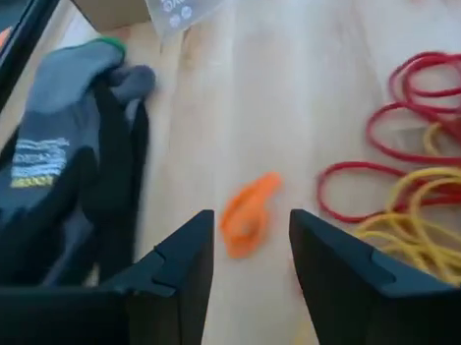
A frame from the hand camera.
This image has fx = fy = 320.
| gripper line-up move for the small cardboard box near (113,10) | 11.2 cm to the left, 9.4 cm up |
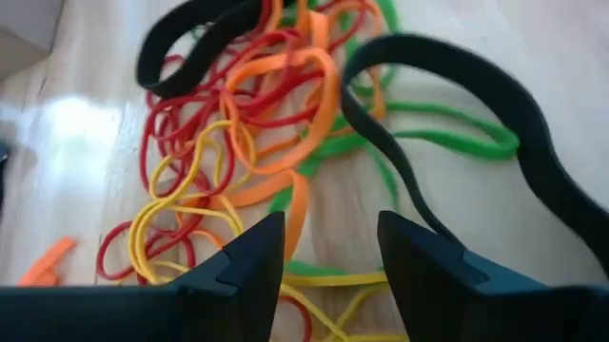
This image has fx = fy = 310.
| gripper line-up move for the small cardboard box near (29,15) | 24.3 cm to the left, 9.2 cm up |
